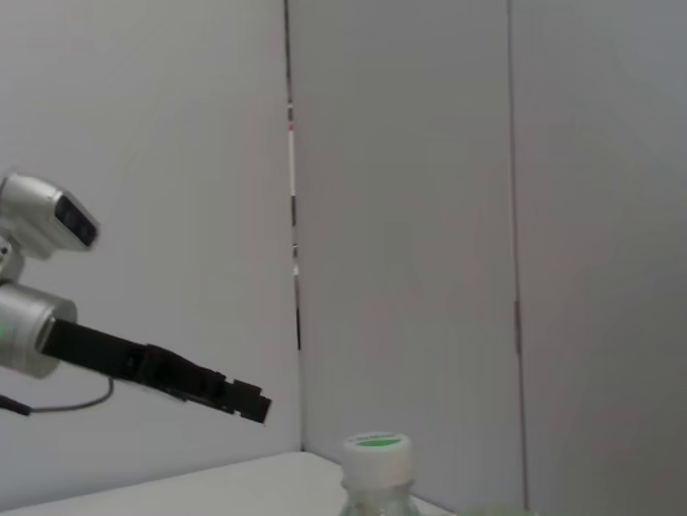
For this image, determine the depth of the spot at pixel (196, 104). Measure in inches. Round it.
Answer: 38
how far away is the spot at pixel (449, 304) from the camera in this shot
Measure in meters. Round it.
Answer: 0.77
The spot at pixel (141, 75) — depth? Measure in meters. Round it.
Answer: 0.92
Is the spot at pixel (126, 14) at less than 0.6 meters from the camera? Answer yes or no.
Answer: No.
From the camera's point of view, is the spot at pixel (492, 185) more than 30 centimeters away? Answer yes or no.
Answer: Yes.
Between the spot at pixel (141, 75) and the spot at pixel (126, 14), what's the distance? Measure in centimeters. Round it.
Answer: 7
